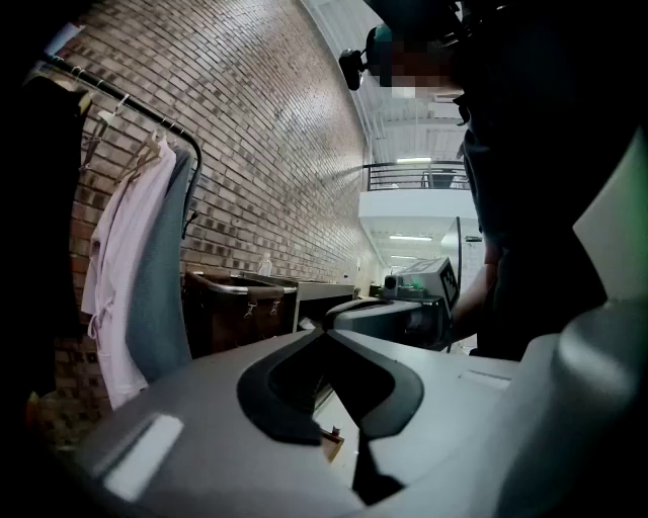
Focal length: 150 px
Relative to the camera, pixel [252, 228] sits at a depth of 0.918 m.
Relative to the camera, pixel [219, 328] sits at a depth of 0.390 m.
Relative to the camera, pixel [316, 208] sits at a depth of 1.623 m.
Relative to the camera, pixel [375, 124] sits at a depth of 3.411 m.
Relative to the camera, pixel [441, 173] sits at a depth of 2.652 m.
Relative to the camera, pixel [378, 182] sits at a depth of 3.284 m.
